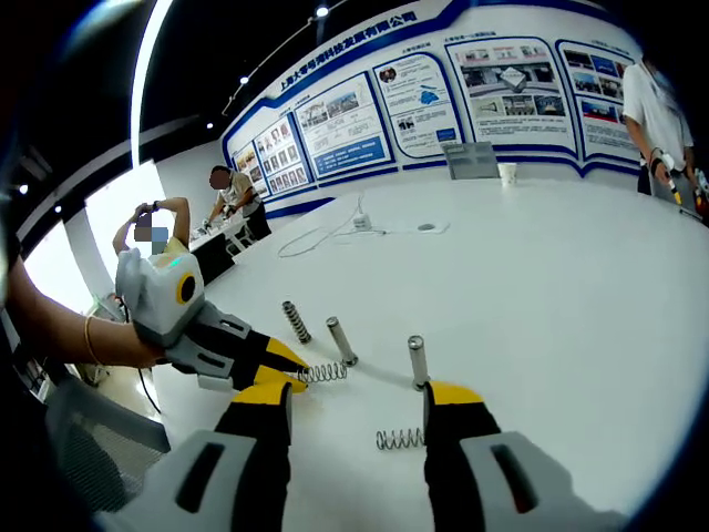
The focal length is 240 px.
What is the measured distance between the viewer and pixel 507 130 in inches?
53.78

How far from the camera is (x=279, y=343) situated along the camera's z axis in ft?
0.699

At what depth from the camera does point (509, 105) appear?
122.3 centimetres

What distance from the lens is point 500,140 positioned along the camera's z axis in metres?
1.465

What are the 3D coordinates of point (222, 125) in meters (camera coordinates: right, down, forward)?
(-2.727, -2.968, 3.368)

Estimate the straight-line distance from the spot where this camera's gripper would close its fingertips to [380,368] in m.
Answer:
0.094

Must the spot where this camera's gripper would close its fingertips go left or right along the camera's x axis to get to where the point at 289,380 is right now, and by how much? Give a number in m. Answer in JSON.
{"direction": "left", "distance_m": 0.064}

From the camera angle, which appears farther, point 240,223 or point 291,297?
point 240,223

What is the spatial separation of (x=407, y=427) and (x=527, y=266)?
0.271m

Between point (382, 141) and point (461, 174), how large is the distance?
993mm

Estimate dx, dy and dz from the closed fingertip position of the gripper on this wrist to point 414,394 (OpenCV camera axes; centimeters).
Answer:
(4.4, 4.1, 5.1)

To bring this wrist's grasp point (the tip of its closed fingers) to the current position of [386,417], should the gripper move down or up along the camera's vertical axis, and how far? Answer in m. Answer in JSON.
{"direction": "down", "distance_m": 0.056}

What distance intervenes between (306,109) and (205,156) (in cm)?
282.7

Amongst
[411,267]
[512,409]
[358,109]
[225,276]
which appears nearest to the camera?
[512,409]

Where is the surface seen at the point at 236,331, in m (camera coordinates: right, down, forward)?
(-0.119, 0.056, 0.200)

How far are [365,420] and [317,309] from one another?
195 mm

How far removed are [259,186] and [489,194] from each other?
404.5 cm

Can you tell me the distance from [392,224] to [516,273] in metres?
0.361

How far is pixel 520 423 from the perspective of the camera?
4.53 inches

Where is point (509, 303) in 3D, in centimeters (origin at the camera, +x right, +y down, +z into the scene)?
(17.5, 3.4, 22.9)

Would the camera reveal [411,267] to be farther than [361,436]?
Yes

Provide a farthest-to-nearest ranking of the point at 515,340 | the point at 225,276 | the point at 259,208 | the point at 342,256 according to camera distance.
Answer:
1. the point at 259,208
2. the point at 225,276
3. the point at 342,256
4. the point at 515,340

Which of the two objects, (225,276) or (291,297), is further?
(225,276)

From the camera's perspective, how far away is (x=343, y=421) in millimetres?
170

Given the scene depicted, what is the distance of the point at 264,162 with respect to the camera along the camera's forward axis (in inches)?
130.14

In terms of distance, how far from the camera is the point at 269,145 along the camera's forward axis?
9.884 ft

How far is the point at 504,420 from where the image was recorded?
0.407ft
